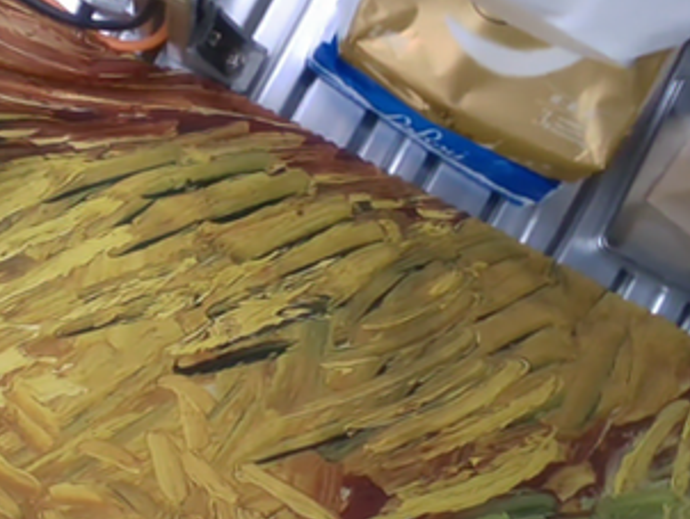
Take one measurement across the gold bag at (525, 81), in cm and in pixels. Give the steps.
Real size ≈ 13.4 cm
Edges: (357, 13), (632, 125)
Apparent size = √((632 - 357)² + (125 - 13)²) = 297 px
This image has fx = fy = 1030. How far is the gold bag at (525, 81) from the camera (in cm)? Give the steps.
Distance from the camera = focal length · real size / apparent size = 1030 · 13.4 / 297 = 46.5 cm
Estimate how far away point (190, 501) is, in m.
0.538
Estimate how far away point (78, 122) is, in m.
0.537
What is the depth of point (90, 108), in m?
0.537
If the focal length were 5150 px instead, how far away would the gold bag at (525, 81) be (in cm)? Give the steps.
Distance from the camera = focal length · real size / apparent size = 5150 · 13.4 / 297 = 232.4 cm
